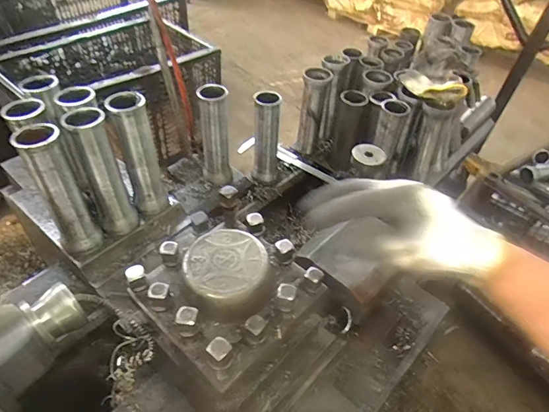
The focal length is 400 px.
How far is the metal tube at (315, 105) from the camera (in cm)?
87.0
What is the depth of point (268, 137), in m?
0.782
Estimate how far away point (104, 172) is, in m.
0.554
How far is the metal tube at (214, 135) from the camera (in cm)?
74.6
